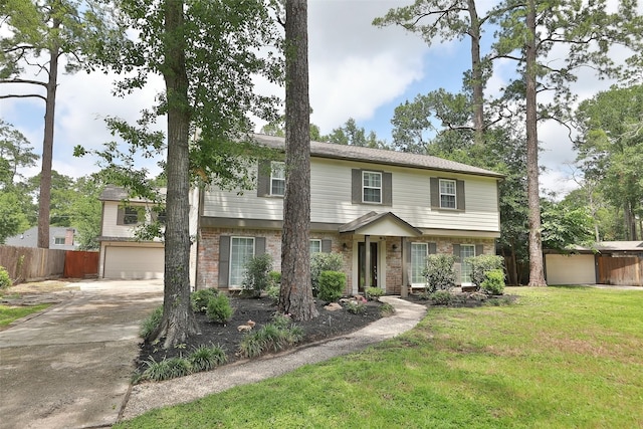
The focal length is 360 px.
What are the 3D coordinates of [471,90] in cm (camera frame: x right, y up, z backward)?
(1233, 1015, -2975)

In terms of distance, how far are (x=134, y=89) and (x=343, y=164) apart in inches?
316

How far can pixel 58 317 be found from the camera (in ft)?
29.8

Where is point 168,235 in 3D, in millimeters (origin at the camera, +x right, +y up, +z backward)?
(-2723, -375, -6441)

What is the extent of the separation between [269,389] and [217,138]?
16.0 feet

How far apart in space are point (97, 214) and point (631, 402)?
3600 centimetres

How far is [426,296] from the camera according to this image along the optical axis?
12203 millimetres

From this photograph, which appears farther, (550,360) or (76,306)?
(76,306)

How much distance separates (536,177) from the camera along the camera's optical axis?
1795 cm

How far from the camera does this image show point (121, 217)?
22.9 metres

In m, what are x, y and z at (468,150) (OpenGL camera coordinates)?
(9.02, 3.94, -22.22)

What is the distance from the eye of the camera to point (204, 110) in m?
6.94

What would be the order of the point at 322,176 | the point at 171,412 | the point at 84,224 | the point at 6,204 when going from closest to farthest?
1. the point at 171,412
2. the point at 322,176
3. the point at 6,204
4. the point at 84,224

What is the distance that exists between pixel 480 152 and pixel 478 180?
628 centimetres

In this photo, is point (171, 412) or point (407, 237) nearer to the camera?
point (171, 412)

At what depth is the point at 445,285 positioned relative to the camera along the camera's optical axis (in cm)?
1242

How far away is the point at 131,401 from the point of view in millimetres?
4090

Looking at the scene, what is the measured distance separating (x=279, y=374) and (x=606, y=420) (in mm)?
3597

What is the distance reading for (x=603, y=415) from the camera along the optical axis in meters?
3.59

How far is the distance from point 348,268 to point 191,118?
849cm

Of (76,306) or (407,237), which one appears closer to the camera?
(76,306)

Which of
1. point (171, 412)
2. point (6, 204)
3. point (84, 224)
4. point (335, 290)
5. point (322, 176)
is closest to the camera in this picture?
point (171, 412)

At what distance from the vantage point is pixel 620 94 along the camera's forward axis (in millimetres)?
29641
